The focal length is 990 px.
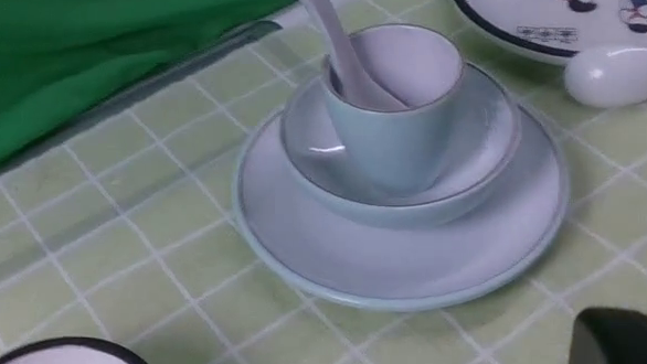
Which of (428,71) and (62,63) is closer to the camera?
(428,71)

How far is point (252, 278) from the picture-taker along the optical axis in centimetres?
53.8

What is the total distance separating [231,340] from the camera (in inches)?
20.15

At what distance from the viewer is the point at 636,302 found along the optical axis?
50.8cm

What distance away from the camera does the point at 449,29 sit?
672mm

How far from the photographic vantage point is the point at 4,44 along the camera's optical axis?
1.982ft

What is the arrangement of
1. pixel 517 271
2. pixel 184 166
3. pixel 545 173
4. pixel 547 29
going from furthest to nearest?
pixel 547 29 → pixel 184 166 → pixel 545 173 → pixel 517 271

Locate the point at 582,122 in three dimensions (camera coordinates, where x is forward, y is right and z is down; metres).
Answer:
(0.600, 0.152, -0.035)

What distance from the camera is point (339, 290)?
509 millimetres

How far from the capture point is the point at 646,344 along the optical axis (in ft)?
0.35

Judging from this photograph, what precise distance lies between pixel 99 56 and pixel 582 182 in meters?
0.31

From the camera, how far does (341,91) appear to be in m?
0.51

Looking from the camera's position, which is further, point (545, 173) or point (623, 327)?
point (545, 173)

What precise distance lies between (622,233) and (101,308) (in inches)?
11.00

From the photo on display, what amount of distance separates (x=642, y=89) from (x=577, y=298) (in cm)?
15.3

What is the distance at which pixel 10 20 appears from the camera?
0.60m

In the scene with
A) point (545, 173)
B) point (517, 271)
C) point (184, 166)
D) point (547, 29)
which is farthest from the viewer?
point (547, 29)

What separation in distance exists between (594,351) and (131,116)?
554 millimetres

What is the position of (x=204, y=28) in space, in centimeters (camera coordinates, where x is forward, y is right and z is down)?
(67.6, -8.1, -10.6)

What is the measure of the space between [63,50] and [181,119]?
0.291 ft

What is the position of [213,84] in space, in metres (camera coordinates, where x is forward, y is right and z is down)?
(0.652, -0.072, -0.065)

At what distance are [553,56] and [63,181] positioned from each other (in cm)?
30.8
